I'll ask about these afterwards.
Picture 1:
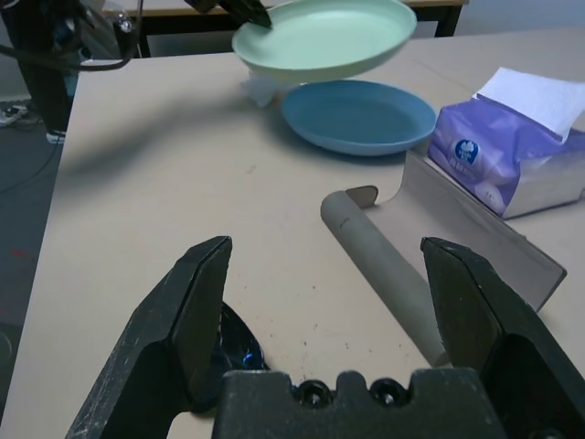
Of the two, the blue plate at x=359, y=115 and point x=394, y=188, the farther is the blue plate at x=359, y=115.
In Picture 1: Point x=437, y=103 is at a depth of fifty-two centimetres.
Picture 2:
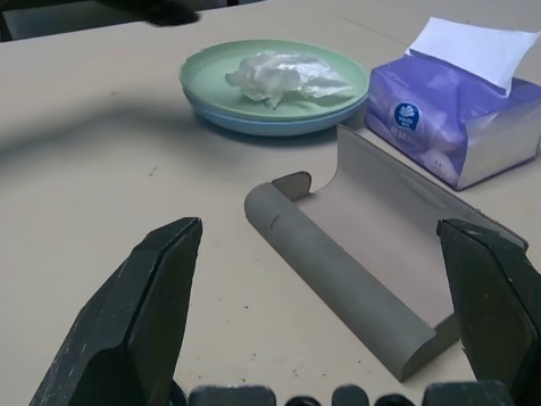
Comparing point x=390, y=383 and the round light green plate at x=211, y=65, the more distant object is the round light green plate at x=211, y=65.
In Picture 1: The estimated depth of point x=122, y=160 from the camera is thirty-six centimetres.
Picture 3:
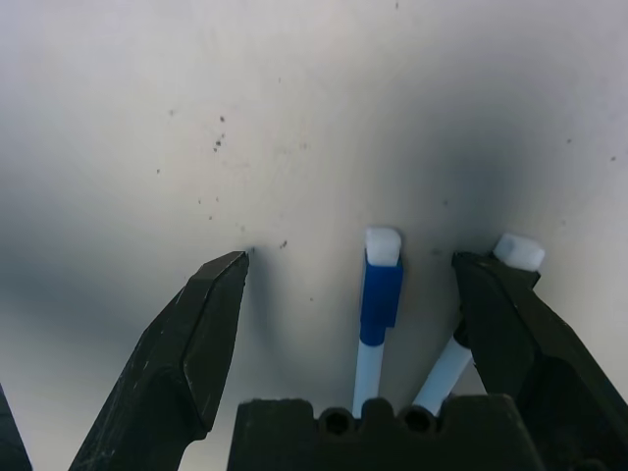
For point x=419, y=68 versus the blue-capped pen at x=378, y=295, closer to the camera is point x=419, y=68.
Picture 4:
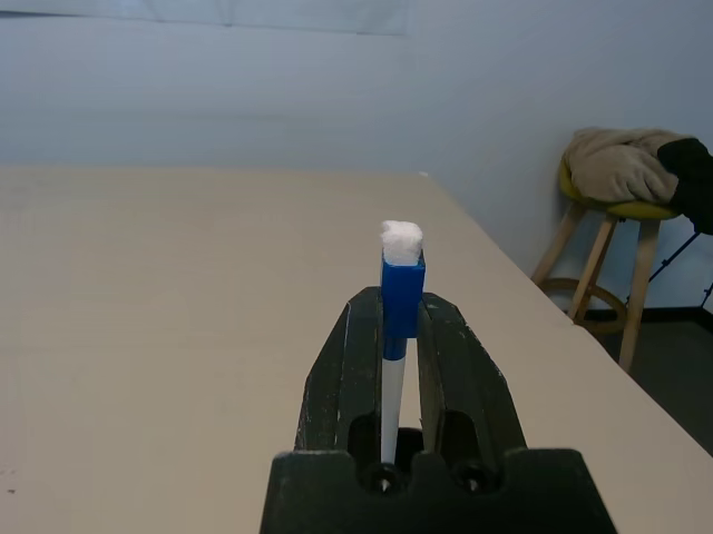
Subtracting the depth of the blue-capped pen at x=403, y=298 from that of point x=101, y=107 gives one hundred five centimetres.
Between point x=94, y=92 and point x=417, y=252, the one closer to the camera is point x=417, y=252.
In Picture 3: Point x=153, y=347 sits eight centimetres from the camera.
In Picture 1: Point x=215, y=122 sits forty-four centimetres from the camera.
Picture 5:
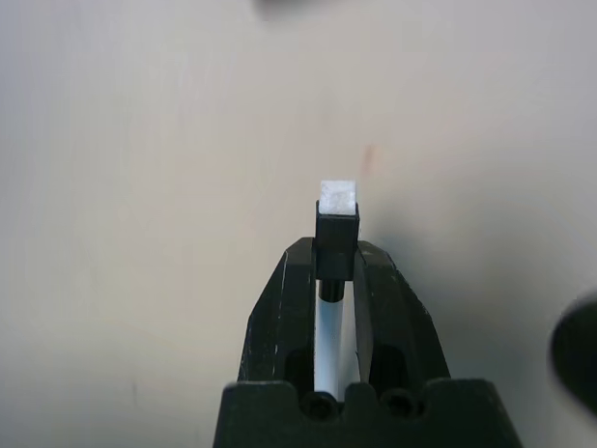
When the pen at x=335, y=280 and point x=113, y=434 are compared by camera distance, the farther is point x=113, y=434.
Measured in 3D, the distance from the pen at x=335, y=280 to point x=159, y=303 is eleven centimetres.
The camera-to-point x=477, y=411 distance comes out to six centimetres.
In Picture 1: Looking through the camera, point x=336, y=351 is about twenty-two centimetres away.
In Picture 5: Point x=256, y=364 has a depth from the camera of eight centimetres.
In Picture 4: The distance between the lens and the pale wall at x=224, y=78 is one hundred eighteen centimetres.
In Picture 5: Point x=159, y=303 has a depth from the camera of nineteen centimetres.
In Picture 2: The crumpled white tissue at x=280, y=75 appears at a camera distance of forty-two centimetres.
